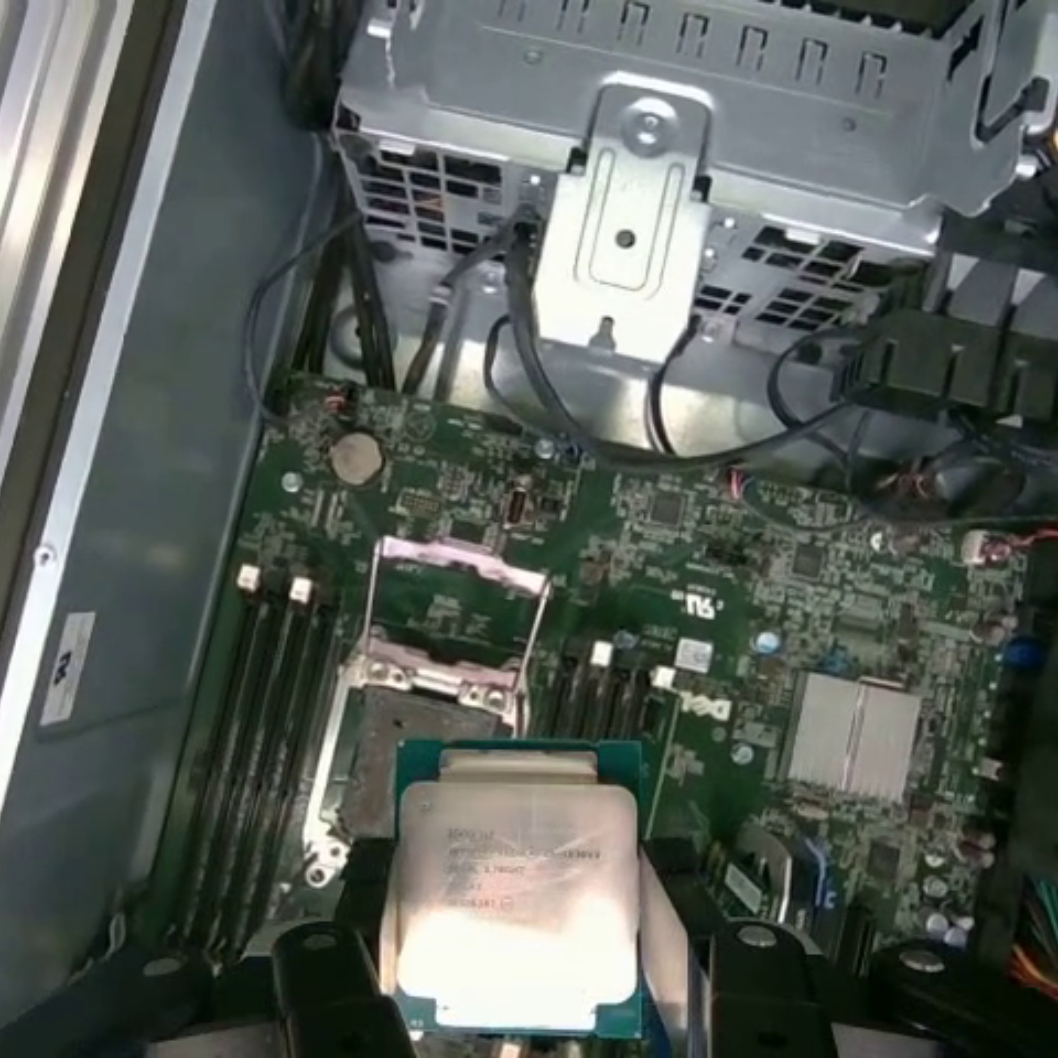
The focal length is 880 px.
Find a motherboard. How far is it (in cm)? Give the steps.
Location: (796, 651)
Opposite edges: (209, 654), (984, 831)
Size in pixels = sqrt((984 - 209)**2 + (831 - 654)**2) = 795 px
Physical size ~ 30.7 cm
Depth = focal length * physical size / size in pixels = 880 * 30.7 / 795 = 34.0 cm
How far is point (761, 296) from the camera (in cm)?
33.0
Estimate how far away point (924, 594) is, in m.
0.34
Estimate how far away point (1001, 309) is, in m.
0.27
